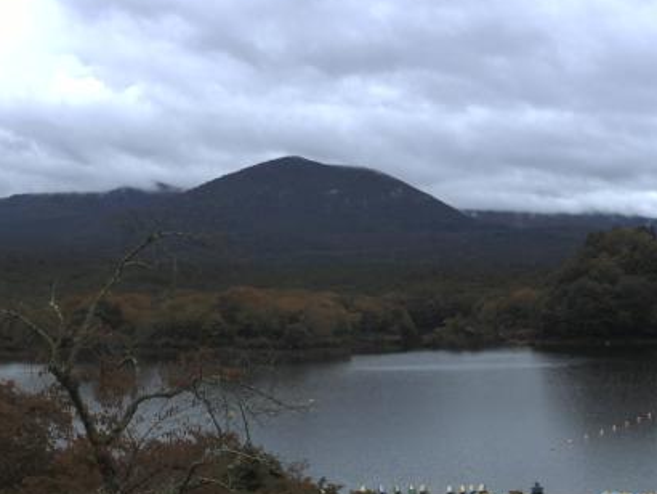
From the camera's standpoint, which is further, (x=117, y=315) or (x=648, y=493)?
(x=117, y=315)

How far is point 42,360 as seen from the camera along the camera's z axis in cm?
737

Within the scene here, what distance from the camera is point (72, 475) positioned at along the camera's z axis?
1072cm

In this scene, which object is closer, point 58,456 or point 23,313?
point 23,313

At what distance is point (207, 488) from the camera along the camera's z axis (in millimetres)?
9624

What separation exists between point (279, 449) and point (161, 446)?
2372 cm

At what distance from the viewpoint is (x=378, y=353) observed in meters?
75.3

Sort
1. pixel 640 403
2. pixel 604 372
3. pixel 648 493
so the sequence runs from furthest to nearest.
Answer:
1. pixel 604 372
2. pixel 640 403
3. pixel 648 493

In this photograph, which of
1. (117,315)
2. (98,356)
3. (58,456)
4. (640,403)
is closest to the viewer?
(98,356)

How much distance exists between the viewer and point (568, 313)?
254 ft

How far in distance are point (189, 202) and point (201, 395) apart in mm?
3542

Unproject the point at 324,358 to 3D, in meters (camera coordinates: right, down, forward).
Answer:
(-0.26, 7.28, 71.10)

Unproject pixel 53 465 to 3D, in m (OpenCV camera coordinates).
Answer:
(-2.92, 2.32, 11.58)

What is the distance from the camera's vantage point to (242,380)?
7682 millimetres

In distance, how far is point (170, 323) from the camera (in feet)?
228

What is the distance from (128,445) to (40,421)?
12.7 feet

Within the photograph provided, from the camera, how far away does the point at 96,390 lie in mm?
10491

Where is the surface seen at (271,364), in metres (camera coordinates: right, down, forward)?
(-0.43, 0.88, 8.13)

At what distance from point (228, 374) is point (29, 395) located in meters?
7.41

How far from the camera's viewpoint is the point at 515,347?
77520 millimetres

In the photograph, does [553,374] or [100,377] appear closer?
[100,377]

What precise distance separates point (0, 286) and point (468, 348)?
33.7m

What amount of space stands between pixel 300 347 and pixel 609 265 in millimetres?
23536
